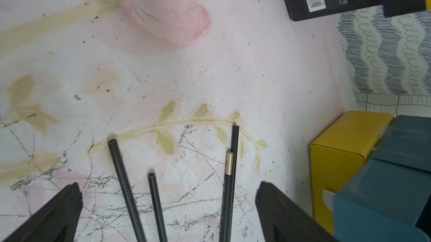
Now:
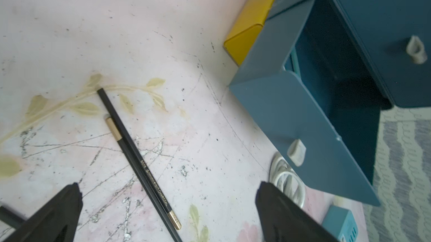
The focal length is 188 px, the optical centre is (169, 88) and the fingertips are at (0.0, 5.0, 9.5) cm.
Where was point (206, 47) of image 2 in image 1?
[298, 138]
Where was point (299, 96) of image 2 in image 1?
out of view
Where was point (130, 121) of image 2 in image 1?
[237, 164]
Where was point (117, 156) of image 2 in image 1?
[219, 186]
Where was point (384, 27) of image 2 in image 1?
out of view
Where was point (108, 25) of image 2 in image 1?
[259, 80]
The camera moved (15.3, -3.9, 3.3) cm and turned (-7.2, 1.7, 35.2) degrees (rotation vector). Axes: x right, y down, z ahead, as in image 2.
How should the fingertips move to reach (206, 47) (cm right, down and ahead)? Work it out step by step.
Match in image 1: (298, 138)
Lens distortion: small
With the camera's turn undone = (298, 138) rotated by (7.2, -1.7, -35.2) degrees = (289, 35)
Parallax in x = 289 − 206 = 83 px
Pixels from centre = 289 − 169 = 120 px
Depth = (focal length × move right − pixels from centre × move ahead) ÷ parallax = (188 × 15.3 − 120 × 3.3) ÷ 83 = (2876.4 − 396) ÷ 83 = 2480.4 ÷ 83 = 29.9 cm
Right of the camera ≈ 5.8 cm
Down from the camera ≈ -6.2 cm
From the fingertips = (right, down, depth) − fingertips = (5.8, -6.2, 29.9) − (0.0, 5.0, 9.5) = (5.8, -11.2, 20.4) cm
Would the fingertips close on that exact spot? no
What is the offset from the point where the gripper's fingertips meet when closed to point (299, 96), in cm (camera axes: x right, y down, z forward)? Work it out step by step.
Match in image 1: out of view, so can't triangulate
Estimated depth ≈ 15.9 cm
Right of the camera = (x − centre x) × depth ÷ focal length = (299 − 169) × 15.9 ÷ 188 = 11.0 cm
Down from the camera = (y − centre y) × depth ÷ focal length = (96 − 88) × 15.9 ÷ 188 = 0.7 cm
From the fingertips = (right, down, depth) − fingertips = (11.0, 0.7, 15.9) − (0.0, 5.0, 9.5) = (11.0, -4.3, 6.4) cm
Would the fingertips close on that exact spot? no
